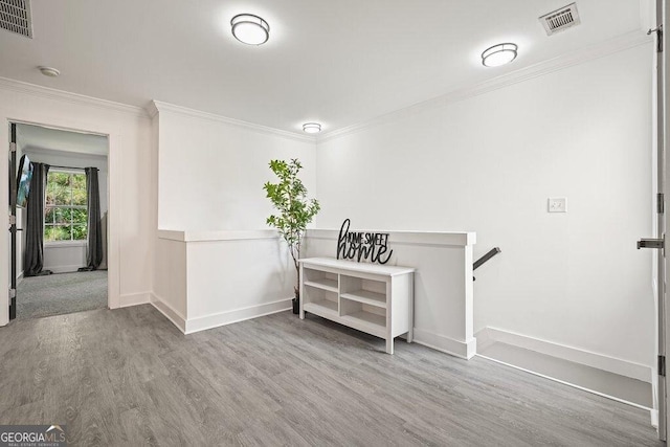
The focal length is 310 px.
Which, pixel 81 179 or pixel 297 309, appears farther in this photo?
pixel 81 179

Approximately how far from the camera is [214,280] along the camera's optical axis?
11.0 ft

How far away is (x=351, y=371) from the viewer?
2.38 m

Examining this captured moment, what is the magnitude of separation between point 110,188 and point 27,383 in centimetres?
244

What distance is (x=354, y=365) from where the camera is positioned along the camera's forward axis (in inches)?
97.0

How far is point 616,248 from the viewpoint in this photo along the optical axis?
2.47 m

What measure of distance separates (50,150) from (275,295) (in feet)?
20.1

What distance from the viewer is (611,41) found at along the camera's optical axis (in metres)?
2.46

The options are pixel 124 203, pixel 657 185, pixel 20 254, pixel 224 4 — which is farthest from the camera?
pixel 20 254

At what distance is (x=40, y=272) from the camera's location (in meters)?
6.27

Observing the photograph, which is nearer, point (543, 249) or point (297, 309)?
point (543, 249)

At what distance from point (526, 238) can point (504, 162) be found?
2.51 ft

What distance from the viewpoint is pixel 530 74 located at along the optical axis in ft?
9.56

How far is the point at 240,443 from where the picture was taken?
5.27 ft

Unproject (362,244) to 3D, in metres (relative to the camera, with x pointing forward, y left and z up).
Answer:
(3.44, -0.30, -0.23)

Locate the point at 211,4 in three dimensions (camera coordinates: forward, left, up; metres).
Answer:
(2.09, 0.82, 1.45)

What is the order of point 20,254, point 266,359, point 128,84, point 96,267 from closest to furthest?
point 266,359 < point 128,84 < point 20,254 < point 96,267

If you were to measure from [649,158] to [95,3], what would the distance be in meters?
4.05

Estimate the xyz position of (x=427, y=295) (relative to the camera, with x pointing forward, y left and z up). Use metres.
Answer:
(2.88, -0.85, -0.66)

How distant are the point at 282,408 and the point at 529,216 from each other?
2657mm

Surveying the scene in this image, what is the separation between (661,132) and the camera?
162 cm

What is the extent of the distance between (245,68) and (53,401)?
114 inches

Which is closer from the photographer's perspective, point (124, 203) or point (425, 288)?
point (425, 288)
